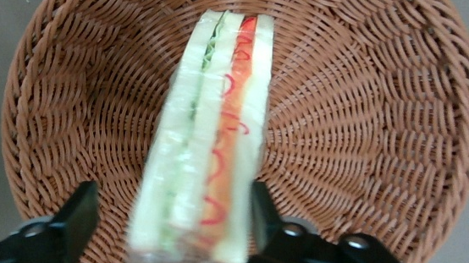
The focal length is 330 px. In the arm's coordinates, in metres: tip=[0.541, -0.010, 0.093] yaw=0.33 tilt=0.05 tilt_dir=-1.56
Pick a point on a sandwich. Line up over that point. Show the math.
Sandwich: at (211, 150)
Spot straight below the gripper: (176, 192)
Offset right in the image ≈ 0.017 m
Offset up in the image ≈ 0.024 m
Image right, in the arm's axes = (cos(yaw), sin(yaw)) = (cos(0.33), sin(0.33)) = (0.946, 0.324)
Image up, in the arm's axes = (-sin(yaw), cos(yaw)) = (-0.324, 0.946)
Move = offset right × image right + offset up × image up = 0.017 × (0.946, 0.324) + 0.024 × (-0.324, 0.946) = (0.008, 0.028) m
New position = tip + move = (0.541, -0.010) + (0.008, 0.028) = (0.549, 0.018) m
Distance to move = √(0.008² + 0.028²) = 0.029 m
Lined up to begin with (within 0.02 m)? 0.029 ≥ 0.02, so no
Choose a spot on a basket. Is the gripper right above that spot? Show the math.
Basket: at (55, 92)
Spot straight below the gripper: (176, 192)
Offset right in the image ≈ -0.082 m
Offset up in the image ≈ 0.038 m
Image right, in the arm's axes = (cos(yaw), sin(yaw)) = (cos(0.33), sin(0.33)) = (0.946, 0.324)
Image up, in the arm's axes = (-sin(yaw), cos(yaw)) = (-0.324, 0.946)
Move = offset right × image right + offset up × image up = -0.082 × (0.946, 0.324) + 0.038 × (-0.324, 0.946) = (-0.090, 0.009) m
New position = tip + move = (0.541, -0.010) + (-0.090, 0.009) = (0.451, -0.001) m
Distance to move = √((-0.090)² + 0.009²) = 0.090 m
Lined up (within 0.02 m)? 0.090 ≥ 0.02, so no
